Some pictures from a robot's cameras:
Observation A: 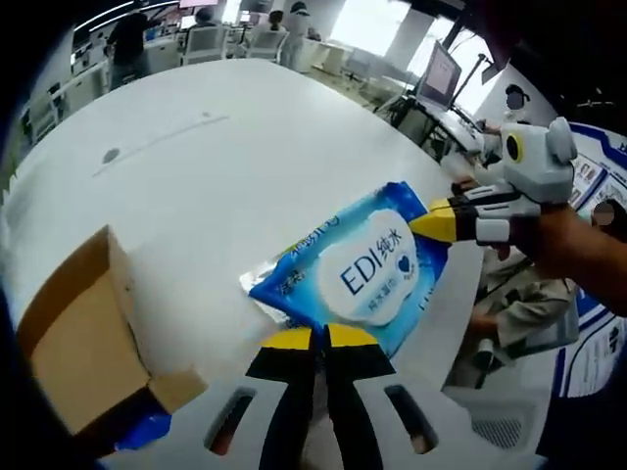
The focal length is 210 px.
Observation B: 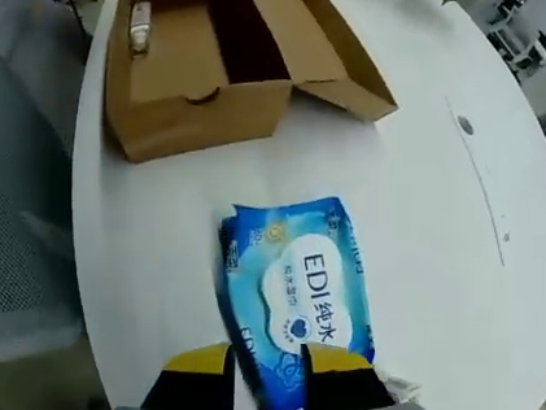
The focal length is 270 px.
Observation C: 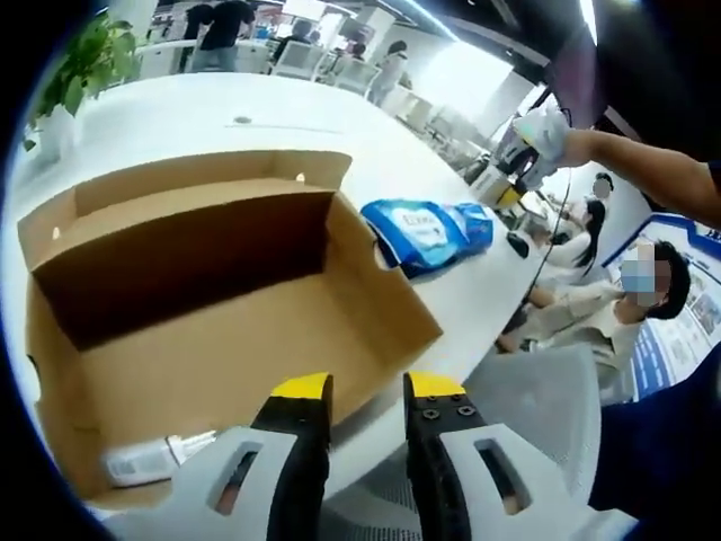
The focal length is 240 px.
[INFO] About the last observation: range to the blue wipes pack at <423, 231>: 33.6 cm.
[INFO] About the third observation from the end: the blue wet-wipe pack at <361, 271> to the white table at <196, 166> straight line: 25.9 cm.
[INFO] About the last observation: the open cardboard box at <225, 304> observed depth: 18.3 cm.
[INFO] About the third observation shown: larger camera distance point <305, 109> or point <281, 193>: Point <305, 109>.
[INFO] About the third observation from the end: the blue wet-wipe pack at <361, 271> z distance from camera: 13.4 cm.
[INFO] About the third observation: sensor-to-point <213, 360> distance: 15.1 cm.
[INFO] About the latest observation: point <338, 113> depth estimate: 63.6 cm.
